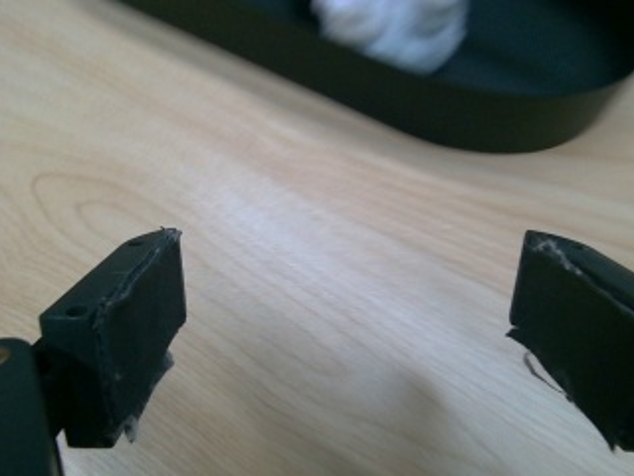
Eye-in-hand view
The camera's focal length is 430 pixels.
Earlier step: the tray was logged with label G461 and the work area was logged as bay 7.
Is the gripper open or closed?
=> The gripper is open.
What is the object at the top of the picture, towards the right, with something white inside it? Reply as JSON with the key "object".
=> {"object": "black tray"}
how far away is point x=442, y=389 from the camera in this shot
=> 4.8 inches
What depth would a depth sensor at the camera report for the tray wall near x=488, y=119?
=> 6.2 inches
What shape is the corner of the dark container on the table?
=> The corner of the container is rounded.
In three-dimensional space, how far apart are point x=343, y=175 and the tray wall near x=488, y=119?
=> 2.2 inches
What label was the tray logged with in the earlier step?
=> Label G461
